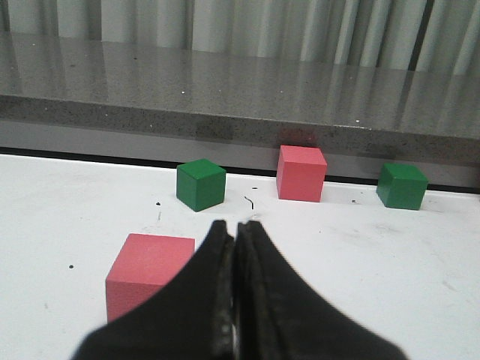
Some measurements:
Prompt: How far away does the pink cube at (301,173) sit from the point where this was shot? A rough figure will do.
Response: About 0.51 m.

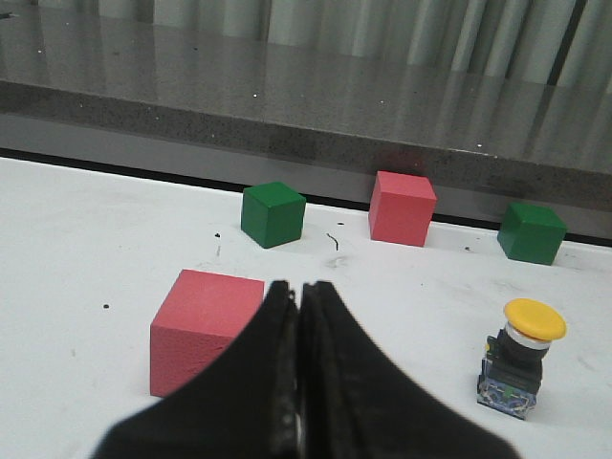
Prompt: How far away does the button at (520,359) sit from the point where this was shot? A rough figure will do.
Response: About 0.31 m.

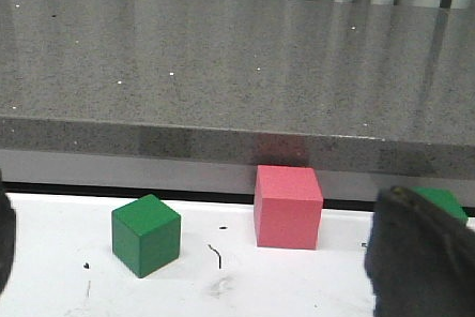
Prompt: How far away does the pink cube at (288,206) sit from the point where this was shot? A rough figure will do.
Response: About 0.51 m.

